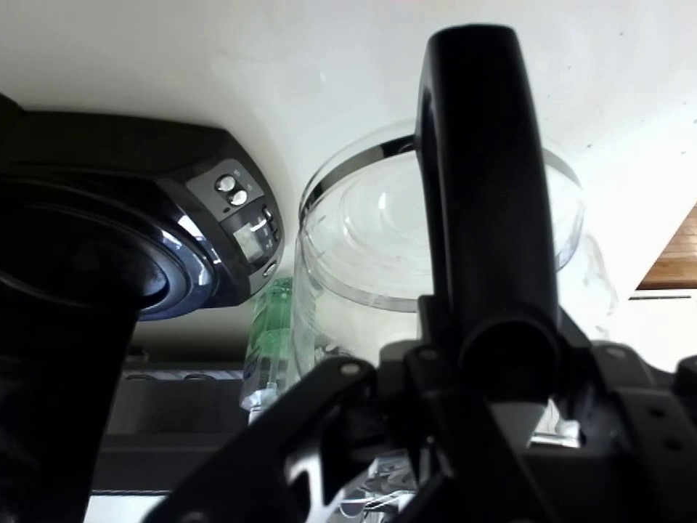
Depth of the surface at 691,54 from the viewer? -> 9.8 in, roughly.
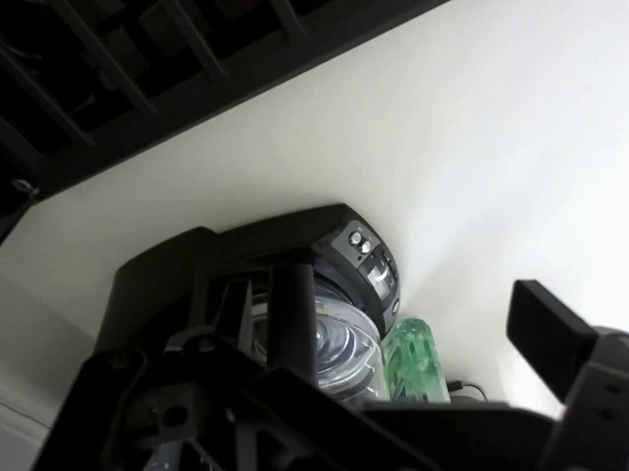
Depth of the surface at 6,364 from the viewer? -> 16.4 in, roughly.
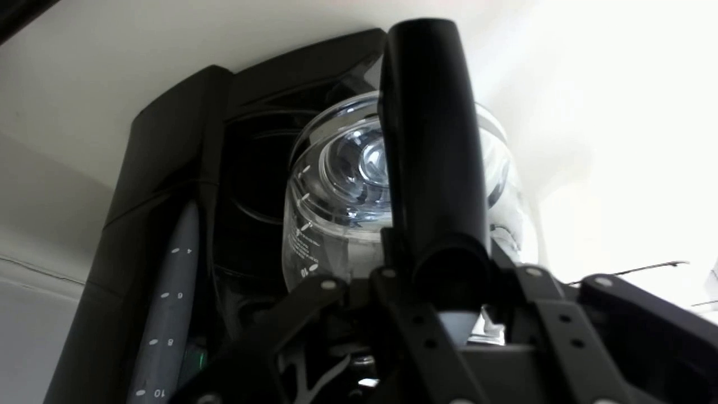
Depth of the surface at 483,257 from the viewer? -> 5.1 in, roughly.
